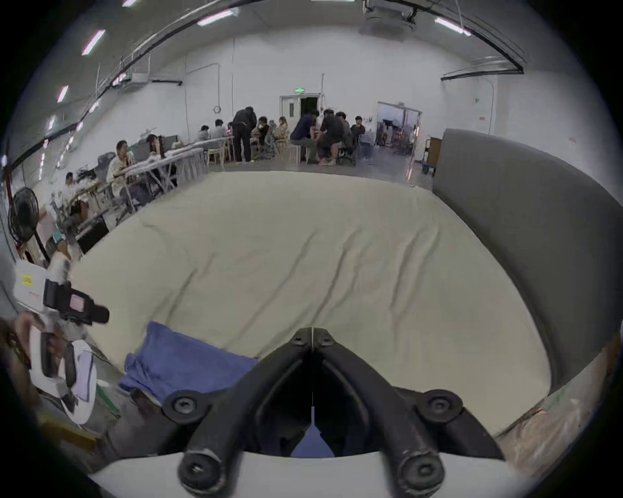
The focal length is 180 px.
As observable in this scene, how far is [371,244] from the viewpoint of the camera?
58.3 cm

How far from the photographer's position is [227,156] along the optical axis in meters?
4.430

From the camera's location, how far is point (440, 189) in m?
1.048

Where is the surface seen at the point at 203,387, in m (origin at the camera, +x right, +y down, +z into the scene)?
(-0.188, 0.242, 0.225)

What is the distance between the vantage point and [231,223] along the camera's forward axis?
0.684 metres

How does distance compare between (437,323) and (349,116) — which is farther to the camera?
(349,116)

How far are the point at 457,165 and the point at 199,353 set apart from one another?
1430 millimetres

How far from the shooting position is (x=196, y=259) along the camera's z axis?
0.503 m

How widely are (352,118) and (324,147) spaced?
333.0cm

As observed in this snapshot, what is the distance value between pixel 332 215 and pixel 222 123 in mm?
5327

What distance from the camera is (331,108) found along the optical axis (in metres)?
5.251

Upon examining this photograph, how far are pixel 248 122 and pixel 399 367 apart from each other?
468.6 centimetres

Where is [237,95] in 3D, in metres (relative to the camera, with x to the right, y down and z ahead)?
(-2.854, -5.885, 5.063)

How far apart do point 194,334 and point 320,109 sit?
23.615 feet

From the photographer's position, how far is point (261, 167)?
12.262ft

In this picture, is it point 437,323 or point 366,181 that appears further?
point 366,181

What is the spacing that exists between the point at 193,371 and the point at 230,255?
0.351 meters

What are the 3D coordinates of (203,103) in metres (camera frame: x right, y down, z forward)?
(-4.450, -6.032, 5.164)

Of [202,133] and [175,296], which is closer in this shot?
[175,296]

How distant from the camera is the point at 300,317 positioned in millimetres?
369

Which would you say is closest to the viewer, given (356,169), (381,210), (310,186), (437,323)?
(437,323)

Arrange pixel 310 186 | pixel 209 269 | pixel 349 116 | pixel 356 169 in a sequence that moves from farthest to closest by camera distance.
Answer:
1. pixel 349 116
2. pixel 356 169
3. pixel 310 186
4. pixel 209 269

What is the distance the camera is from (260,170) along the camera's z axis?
3483mm
